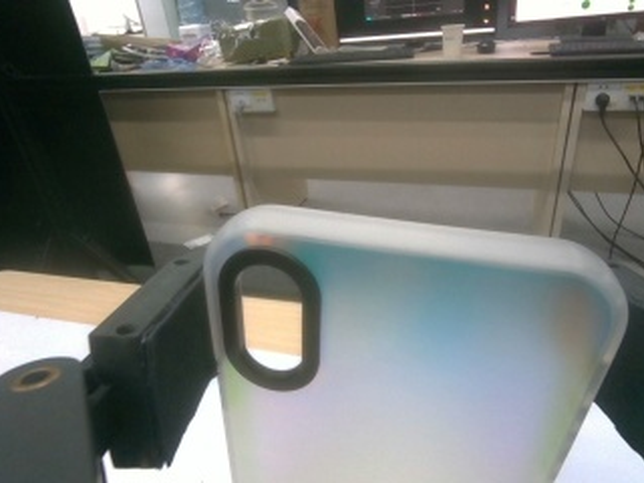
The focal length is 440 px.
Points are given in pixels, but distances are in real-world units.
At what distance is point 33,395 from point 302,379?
4.2cm

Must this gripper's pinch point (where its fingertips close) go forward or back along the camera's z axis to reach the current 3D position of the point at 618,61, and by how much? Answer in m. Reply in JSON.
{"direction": "forward", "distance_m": 0.801}

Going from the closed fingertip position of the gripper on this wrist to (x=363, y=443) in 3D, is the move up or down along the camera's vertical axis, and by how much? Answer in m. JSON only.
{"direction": "down", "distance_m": 0.034}

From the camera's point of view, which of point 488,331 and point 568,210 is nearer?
point 488,331

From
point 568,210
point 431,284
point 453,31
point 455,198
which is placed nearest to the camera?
point 431,284

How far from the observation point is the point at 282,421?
0.09m

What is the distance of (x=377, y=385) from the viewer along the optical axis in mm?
80

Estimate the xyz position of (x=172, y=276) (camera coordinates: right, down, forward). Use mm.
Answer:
(-29, 7, 87)

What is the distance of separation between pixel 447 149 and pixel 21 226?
1384mm

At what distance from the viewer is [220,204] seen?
239.2 centimetres

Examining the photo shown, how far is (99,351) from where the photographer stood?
0.232 feet

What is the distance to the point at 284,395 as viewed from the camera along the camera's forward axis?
85mm

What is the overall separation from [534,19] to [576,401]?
1.78 metres

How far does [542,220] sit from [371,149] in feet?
2.17

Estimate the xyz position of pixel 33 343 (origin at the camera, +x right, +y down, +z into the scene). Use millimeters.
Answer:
(-283, 100, 445)

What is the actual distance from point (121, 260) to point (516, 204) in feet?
5.68

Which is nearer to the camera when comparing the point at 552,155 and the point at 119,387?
the point at 119,387

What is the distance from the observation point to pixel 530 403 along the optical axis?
0.248ft

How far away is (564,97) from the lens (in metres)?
1.26

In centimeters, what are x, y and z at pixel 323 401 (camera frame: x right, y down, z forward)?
(0.0, 3.1, 8.4)

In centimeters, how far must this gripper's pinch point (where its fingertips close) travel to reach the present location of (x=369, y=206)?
210.1

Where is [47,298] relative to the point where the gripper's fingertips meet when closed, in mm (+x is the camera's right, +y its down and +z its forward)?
(-346, 63, 434)

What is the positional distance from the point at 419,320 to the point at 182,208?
247.3 cm

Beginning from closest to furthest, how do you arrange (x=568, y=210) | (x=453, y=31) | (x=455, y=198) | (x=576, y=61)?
(x=576, y=61)
(x=453, y=31)
(x=568, y=210)
(x=455, y=198)

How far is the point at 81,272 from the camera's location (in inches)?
61.31

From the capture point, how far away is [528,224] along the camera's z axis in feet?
6.18

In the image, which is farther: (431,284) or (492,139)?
(492,139)
